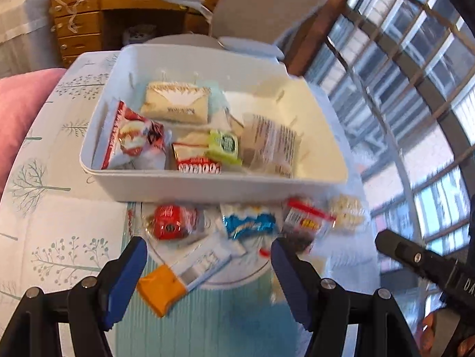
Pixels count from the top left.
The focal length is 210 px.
To bring the white bin at (252, 84) over to the blue foil packet, does the robot need to move it down or up in the image?
=> down
Please say whether the blue foil packet is narrow enough for gripper fingers that open to 6.7 cm.
=> yes
Measured from the camera, is the white bin at (252, 84) farther or closer than the blue foil packet?
=> farther
